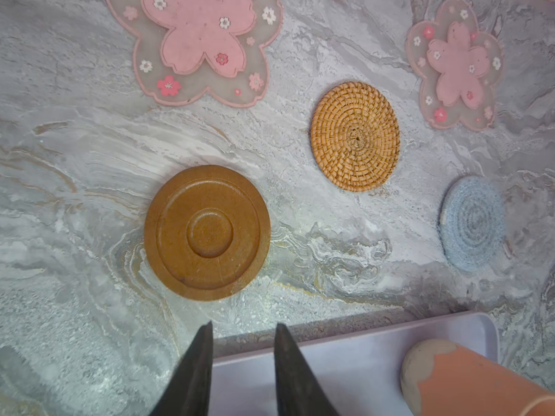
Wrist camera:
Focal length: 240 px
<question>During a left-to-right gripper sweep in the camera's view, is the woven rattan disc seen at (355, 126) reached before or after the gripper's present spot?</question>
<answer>After</answer>
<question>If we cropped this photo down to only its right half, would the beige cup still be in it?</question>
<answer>Yes</answer>
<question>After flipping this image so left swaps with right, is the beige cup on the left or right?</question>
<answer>Left</answer>
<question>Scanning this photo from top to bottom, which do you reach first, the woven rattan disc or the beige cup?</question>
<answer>The woven rattan disc</answer>
